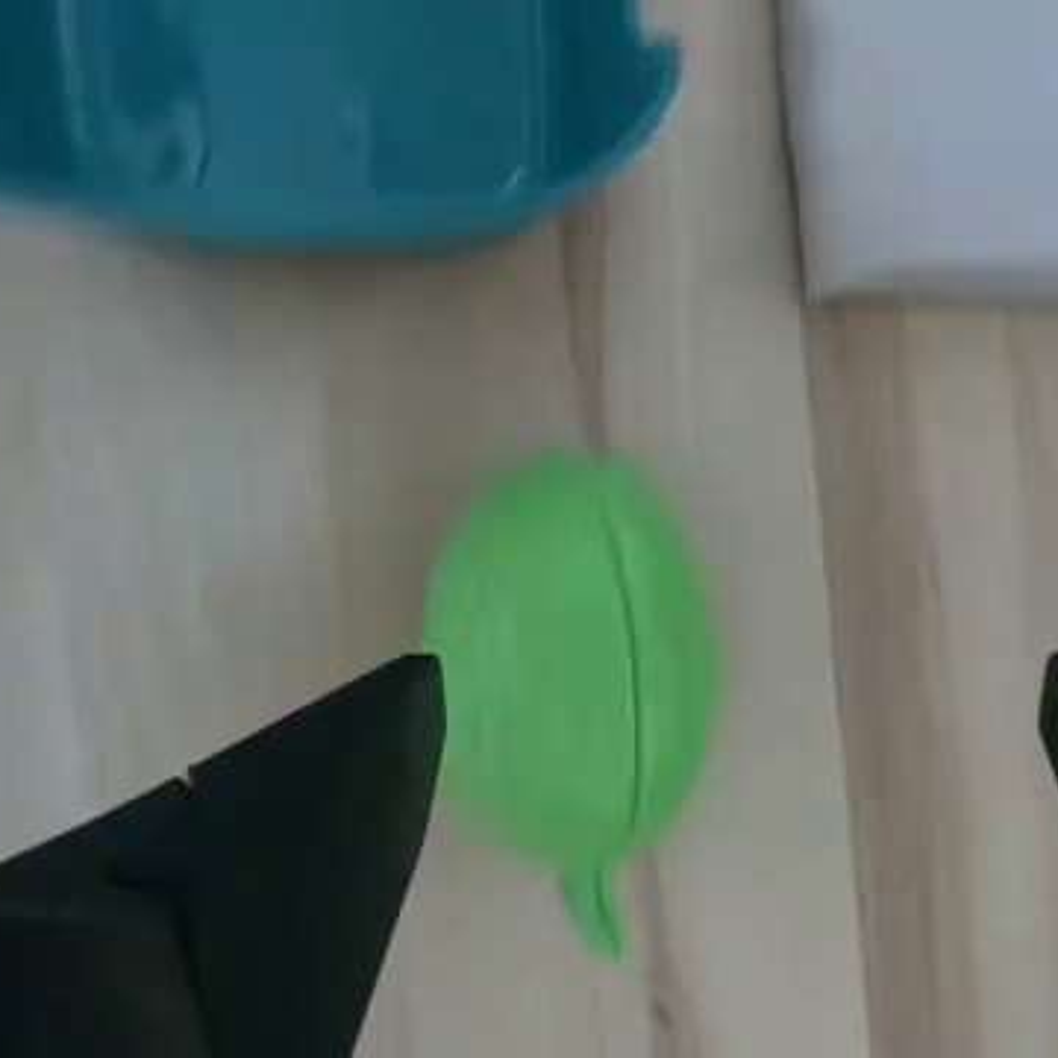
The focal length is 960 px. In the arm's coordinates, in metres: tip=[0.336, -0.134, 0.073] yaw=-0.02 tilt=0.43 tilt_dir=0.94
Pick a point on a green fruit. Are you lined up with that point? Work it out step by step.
Green fruit: at (565, 683)
Where the gripper would land: (670, 663)
Error right in the image ≈ -0.017 m
Error up in the image ≈ -0.002 m
Image right, in the arm's axes = (cos(yaw), sin(yaw)) = (cos(-0.02), sin(-0.02)) = (1.000, -0.020)
Image up, in the arm's axes = (-sin(yaw), cos(yaw)) = (0.020, 1.000)
Move = error right · image right + error up · image up = -0.017 · (1.000, -0.020) + (-0.002) · (0.020, 1.000) = (-0.017, -0.002) m
Target = tip + move = (0.336, -0.134) + (-0.017, -0.002) = (0.319, -0.136) m
Length of the move = √((-0.017)² + (-0.002)²) = 0.017 m
Lined up (within 0.02 m)? 0.017 < 0.02, so yes
